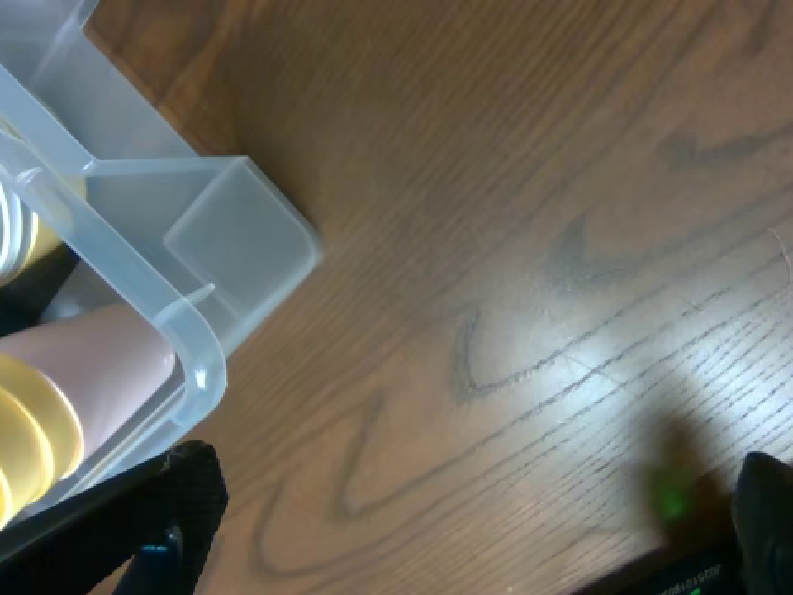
the container at (187, 233) left or right of hand ... left
